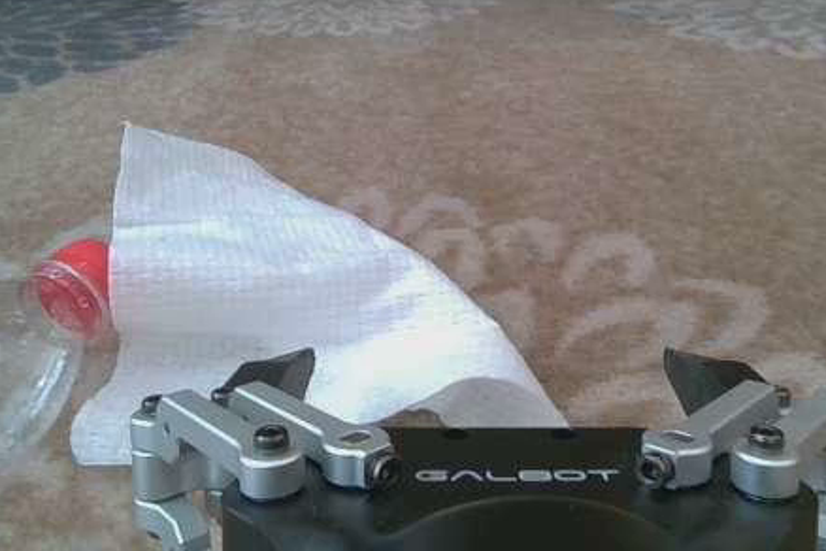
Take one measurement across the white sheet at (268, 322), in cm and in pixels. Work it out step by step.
Real span ≈ 14.8 cm
Edge pixels: (112, 295), (528, 368)
Span in pixels = √((528 − 112)² + (368 − 295)²) = 422 px
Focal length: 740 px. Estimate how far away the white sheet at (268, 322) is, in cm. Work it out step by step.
Depth = focal length × real span / span in pixels = 740 × 14.8 / 422 = 26.0 cm
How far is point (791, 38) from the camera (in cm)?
64.4
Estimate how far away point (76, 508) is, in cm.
21.3
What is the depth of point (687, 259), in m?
0.333
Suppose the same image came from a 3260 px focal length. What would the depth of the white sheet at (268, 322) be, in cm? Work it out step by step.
Depth = focal length × real span / span in pixels = 3260 × 14.8 / 422 = 114.3 cm
